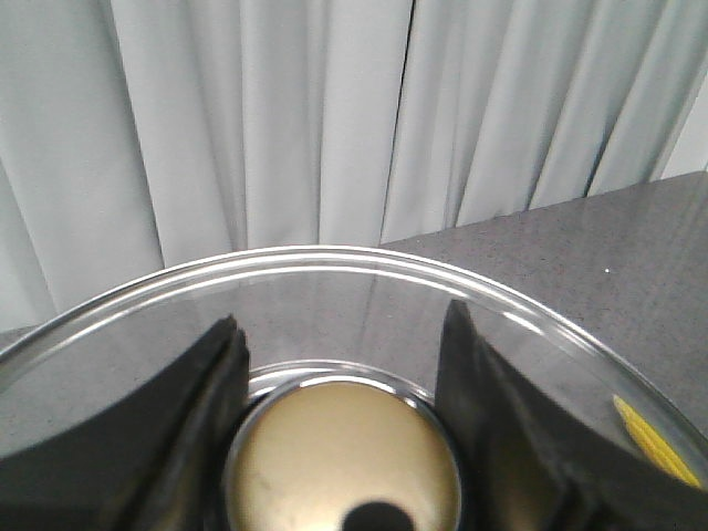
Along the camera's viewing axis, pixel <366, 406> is 0.10 m out.
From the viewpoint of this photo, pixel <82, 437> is 0.07 m away.
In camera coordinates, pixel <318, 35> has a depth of 0.54 m.
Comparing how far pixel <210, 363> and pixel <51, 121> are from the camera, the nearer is pixel <210, 363>.
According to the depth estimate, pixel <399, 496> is 0.09 m from the camera.
